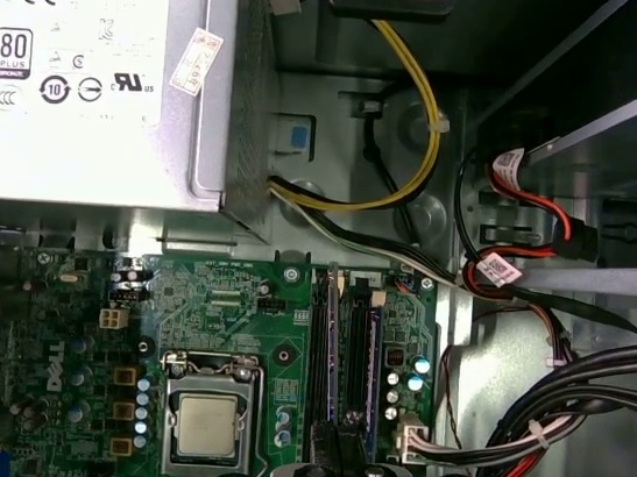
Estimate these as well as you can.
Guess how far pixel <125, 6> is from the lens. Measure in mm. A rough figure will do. 109 millimetres
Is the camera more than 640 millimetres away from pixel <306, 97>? no
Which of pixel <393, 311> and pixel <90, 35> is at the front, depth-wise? pixel <90, 35>
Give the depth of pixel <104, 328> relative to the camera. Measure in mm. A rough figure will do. 231 millimetres
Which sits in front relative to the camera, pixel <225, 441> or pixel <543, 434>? pixel <543, 434>
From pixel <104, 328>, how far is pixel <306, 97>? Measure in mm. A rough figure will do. 167 millimetres
